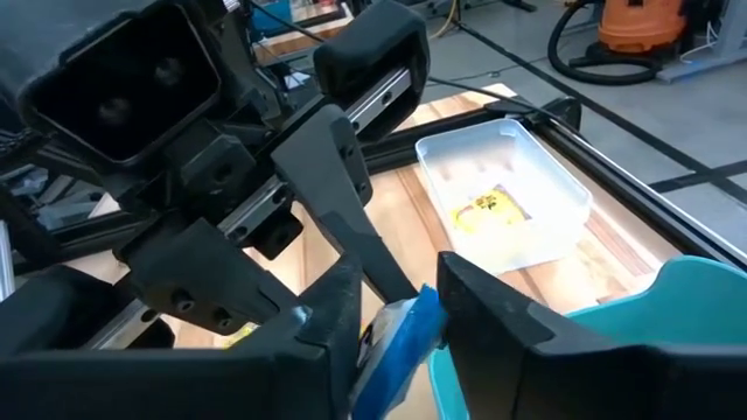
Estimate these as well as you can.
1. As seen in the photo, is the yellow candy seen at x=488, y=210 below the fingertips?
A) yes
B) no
B) no
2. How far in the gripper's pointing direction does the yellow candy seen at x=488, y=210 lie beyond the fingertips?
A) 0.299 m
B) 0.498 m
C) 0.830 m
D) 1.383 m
A) 0.299 m
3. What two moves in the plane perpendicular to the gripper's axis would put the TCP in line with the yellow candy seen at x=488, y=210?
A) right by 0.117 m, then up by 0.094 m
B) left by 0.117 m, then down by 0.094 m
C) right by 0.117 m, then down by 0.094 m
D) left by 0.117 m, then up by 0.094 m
C) right by 0.117 m, then down by 0.094 m
